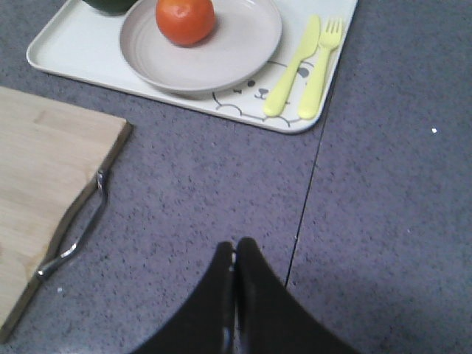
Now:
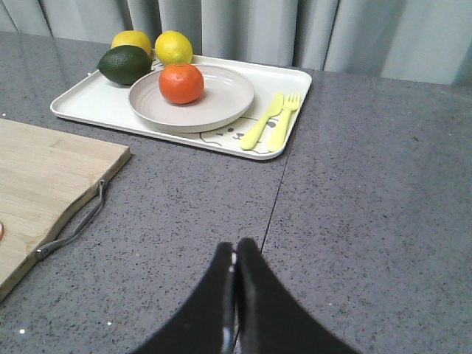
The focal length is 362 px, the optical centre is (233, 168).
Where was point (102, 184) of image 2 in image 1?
[100, 175]
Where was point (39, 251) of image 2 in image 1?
[40, 273]
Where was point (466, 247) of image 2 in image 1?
out of view
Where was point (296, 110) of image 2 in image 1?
[338, 47]
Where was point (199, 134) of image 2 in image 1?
[212, 94]
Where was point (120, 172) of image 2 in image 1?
[121, 152]
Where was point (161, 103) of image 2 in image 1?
[162, 42]
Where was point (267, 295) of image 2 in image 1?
on the gripper
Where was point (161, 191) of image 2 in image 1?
[170, 181]
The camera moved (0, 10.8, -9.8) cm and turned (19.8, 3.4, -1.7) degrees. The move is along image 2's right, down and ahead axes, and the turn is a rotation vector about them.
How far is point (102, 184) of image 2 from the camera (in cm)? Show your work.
In image 1: (100, 175)
Lens distortion: small
With the camera's turn undone = (100, 175) rotated by (-19.8, -3.4, 1.7) degrees = (62, 303)
Parallax in y = 303 - 184 = 119 px
Pixels from centre = 303 - 168 = 135 px
Depth = (focal length * move down - pixels from centre * move ahead) / parallax = (362 * 10.8 - 135 * (-9.8)) / 119 = (3909.6 - (-1323)) / 119 = 5232.6 / 119 = 44.0 cm
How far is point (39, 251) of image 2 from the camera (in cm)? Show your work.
In image 1: (40, 273)
Lens distortion: small
With the camera's turn undone = (40, 273) rotated by (-19.8, -3.4, 1.7) degrees = (-35, 431)
Parallax in y = 431 - 251 = 180 px
Pixels from centre = 431 - 168 = 263 px
Depth = (focal length * move down - pixels from centre * move ahead) / parallax = (362 * 10.8 - 263 * (-9.8)) / 180 = (3909.6 - (-2577.4)) / 180 = 6487 / 180 = 36.0 cm
